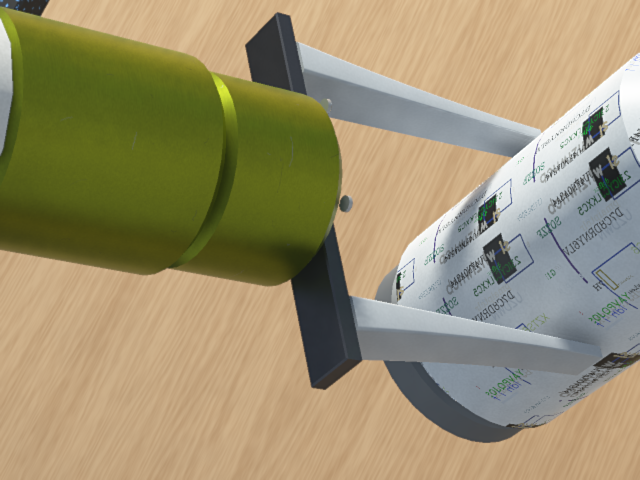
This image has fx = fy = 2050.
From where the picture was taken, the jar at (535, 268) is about 2.1 ft away.
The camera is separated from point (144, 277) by 5.9 ft.
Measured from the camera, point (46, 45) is 1.8 ft away.
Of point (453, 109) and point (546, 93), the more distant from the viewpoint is point (546, 93).
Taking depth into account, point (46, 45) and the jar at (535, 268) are 0.6 ft apart.
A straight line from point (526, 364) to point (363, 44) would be 4.1 ft long.
